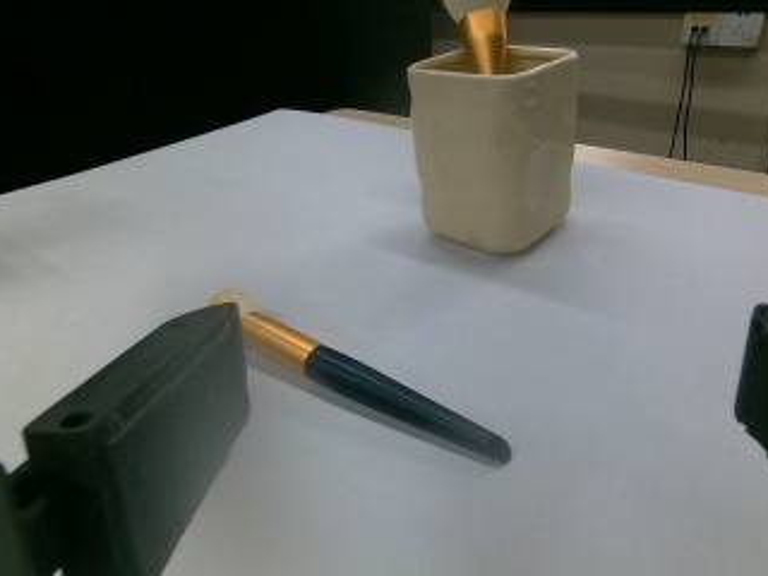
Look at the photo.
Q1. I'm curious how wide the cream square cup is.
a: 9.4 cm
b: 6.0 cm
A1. a

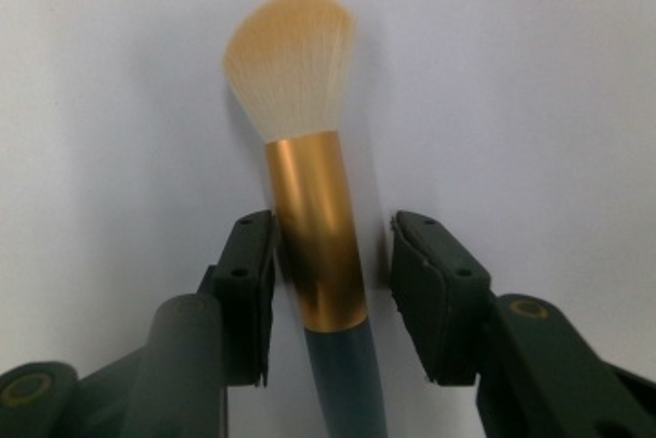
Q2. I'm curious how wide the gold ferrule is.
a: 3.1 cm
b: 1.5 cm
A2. b

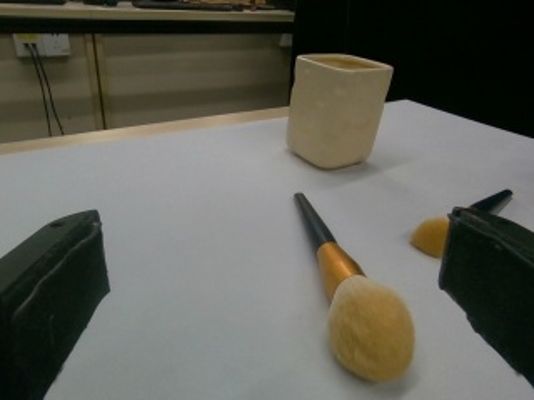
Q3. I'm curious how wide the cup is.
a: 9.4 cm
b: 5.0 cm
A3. a

